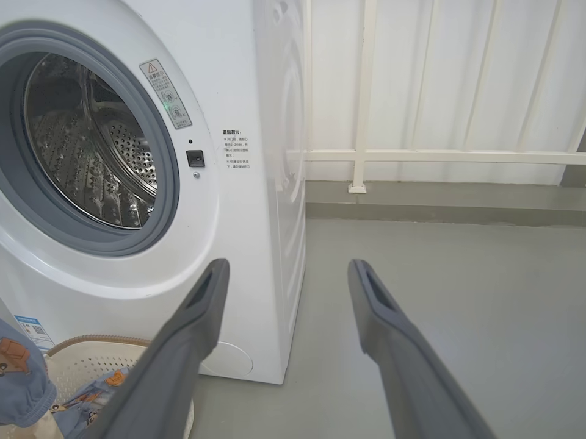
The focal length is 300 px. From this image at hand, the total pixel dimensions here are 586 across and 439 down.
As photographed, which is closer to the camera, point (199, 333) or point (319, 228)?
point (199, 333)

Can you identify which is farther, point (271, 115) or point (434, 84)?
point (434, 84)

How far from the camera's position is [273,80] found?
0.375 metres

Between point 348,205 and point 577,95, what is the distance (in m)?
0.887

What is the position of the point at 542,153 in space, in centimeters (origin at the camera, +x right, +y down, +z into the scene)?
(89.3, -23.5, 110.5)

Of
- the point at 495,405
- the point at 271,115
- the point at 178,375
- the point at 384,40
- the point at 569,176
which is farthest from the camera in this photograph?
the point at 569,176

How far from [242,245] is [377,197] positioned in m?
0.917

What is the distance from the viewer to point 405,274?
2.932ft

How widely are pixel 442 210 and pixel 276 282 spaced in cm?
91.0

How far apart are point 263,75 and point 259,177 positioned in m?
0.113

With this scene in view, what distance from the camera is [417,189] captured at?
50.38 inches

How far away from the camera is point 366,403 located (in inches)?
21.87

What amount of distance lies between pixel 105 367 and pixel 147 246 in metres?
0.280

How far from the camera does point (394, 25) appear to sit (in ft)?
3.386

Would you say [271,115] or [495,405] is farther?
[495,405]

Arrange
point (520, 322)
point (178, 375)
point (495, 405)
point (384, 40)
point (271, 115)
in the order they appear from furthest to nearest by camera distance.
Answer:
point (384, 40)
point (520, 322)
point (495, 405)
point (271, 115)
point (178, 375)

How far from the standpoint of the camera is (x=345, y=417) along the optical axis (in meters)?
0.533

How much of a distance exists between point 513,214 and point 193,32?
121.7 centimetres

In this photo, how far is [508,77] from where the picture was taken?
3.437 ft

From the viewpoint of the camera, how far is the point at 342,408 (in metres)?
0.549

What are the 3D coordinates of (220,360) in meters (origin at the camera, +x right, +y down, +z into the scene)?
(-0.134, 0.260, 0.548)

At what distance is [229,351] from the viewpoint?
1.740 feet

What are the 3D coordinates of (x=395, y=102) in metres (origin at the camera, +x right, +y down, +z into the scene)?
(0.378, -0.437, 1.143)
